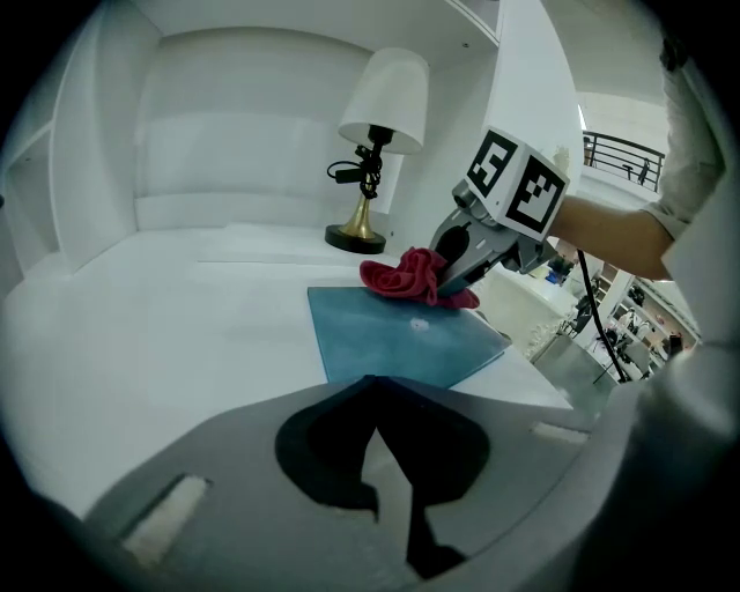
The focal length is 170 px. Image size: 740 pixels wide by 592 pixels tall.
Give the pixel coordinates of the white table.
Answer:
[161,324]

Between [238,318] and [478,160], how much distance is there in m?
0.260

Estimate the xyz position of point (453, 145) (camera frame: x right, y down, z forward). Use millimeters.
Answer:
(162, -292, 261)

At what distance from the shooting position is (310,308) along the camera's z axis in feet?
0.536

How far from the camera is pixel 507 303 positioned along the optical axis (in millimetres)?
658

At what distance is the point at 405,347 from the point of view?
0.506ft

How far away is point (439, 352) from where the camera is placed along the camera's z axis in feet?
0.512

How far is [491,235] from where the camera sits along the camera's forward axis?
146 mm

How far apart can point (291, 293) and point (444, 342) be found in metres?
0.168

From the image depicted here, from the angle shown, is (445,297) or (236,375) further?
(445,297)

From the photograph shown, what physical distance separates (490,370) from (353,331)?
0.461 feet

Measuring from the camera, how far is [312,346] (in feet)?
0.414

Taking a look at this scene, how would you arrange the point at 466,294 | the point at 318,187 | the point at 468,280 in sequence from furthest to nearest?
the point at 318,187, the point at 466,294, the point at 468,280

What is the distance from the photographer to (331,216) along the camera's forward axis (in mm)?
408

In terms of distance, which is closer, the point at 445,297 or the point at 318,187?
the point at 445,297

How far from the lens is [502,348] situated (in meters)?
0.172

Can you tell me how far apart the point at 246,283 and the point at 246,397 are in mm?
131

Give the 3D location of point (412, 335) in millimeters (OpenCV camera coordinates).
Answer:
(41, 42, 167)
